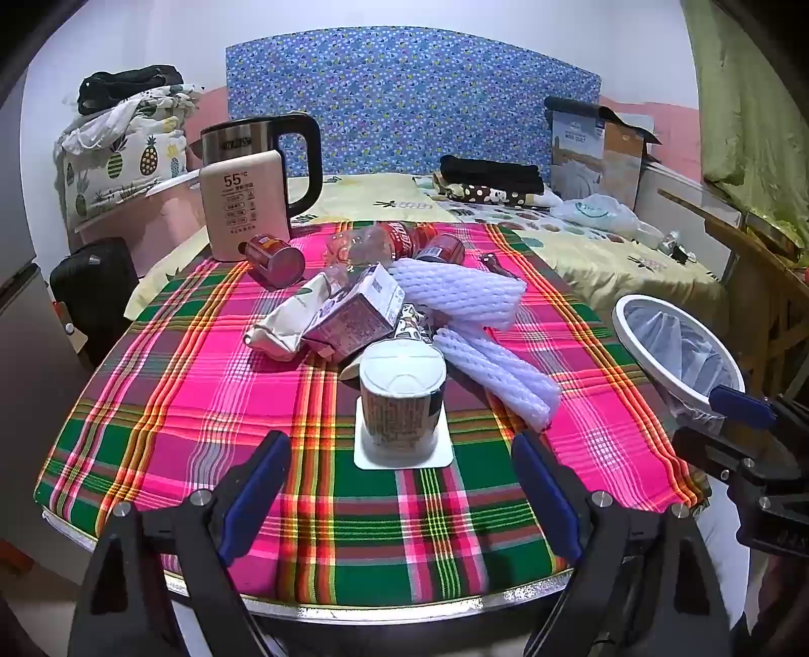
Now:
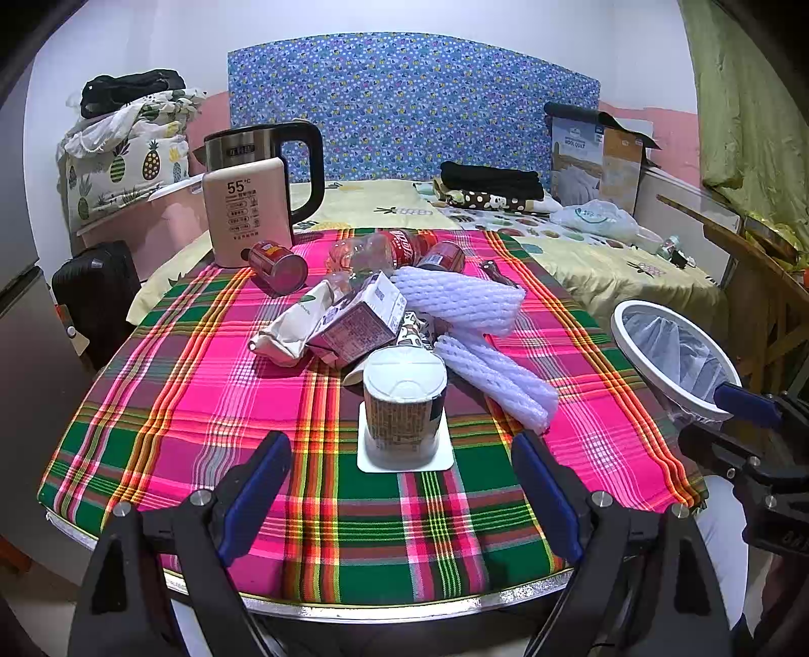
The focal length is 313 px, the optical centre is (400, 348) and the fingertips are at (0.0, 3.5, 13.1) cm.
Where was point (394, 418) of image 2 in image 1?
[391, 413]
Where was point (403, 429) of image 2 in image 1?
[400, 425]
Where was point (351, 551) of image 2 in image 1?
[347, 550]
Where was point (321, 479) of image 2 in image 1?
[317, 477]
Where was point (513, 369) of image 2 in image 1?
[515, 363]
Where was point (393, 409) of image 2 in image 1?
[390, 404]
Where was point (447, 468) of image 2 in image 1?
[446, 465]
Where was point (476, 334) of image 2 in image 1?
[476, 327]
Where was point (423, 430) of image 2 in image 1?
[421, 426]
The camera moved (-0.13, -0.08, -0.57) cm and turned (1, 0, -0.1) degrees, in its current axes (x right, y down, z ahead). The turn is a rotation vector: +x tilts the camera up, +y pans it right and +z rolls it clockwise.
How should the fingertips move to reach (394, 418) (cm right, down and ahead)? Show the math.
Match in image 1: (391, 413)
Lens distortion: small
Corrected for the turn = (391, 413) rotated by (-1, 0, 0.1) degrees = (391, 419)
Shift in x = 391 - 394 = -3 px, too small to triangulate
Estimated depth ≈ 16.1 cm
Right of the camera = (x - centre x) · depth / focal length = (394 - 400) · 16.1 / 313 = -0.3 cm
Down from the camera = (y - centre y) · depth / focal length = (418 - 348) · 16.1 / 313 = 3.6 cm
Offset = (right, down, depth) - fingertips = (-0.3, 3.6, 16.1) - (0.0, 3.5, 13.1) = (-0.3, 0.1, 3.0) cm
Would closing now pinch that exact spot? no
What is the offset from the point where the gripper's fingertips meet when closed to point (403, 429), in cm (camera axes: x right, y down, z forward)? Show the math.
Match in image 1: (400, 425)
Lens distortion: small
Corrected for the turn = (400, 425) rotated by (-1, 0, 0.1) degrees = (400, 431)
Shift in x = 400 - 403 = -3 px, too small to triangulate
Estimated depth ≈ 16.7 cm
Right of the camera = (x - centre x) · depth / focal length = (403 - 400) · 16.7 / 313 = 0.2 cm
Down from the camera = (y - centre y) · depth / focal length = (429 - 348) · 16.7 / 313 = 4.3 cm
Offset = (right, down, depth) - fingertips = (0.2, 4.3, 16.7) - (0.0, 3.5, 13.1) = (0.2, 0.8, 3.6) cm
Would closing now pinch that exact spot? no
